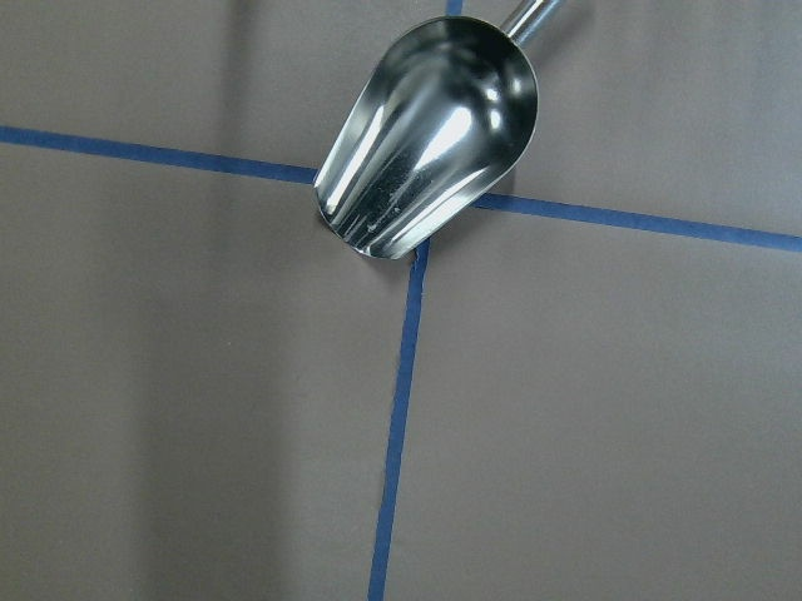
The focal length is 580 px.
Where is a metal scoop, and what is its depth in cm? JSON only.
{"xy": [441, 119], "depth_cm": 34.7}
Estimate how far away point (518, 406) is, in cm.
37.9
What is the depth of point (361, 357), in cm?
37.2
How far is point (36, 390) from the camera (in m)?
0.361
